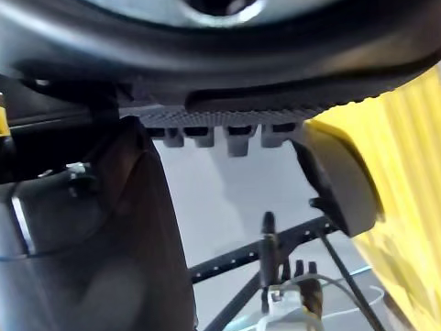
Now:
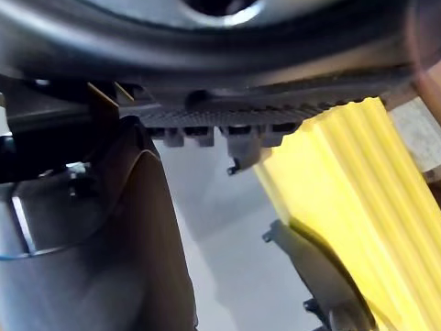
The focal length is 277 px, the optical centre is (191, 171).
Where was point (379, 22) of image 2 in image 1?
on the gripper
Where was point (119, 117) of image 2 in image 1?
on the gripper
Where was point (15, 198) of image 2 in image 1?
on the gripper
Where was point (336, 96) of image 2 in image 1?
on the gripper
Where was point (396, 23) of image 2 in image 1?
on the gripper
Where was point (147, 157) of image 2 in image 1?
on the gripper
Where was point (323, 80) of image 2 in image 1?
on the gripper
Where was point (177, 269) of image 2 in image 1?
on the gripper
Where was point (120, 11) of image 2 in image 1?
moved
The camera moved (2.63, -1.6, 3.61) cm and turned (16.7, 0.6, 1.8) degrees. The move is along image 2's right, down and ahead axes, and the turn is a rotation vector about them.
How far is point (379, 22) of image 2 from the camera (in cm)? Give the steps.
Match in image 1: it moves with the camera, so can't triangulate
Depth by eye ~ 4.5 cm
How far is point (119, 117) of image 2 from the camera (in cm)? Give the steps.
Match in image 1: it moves with the camera, so can't triangulate
Depth by eye ~ 7.1 cm
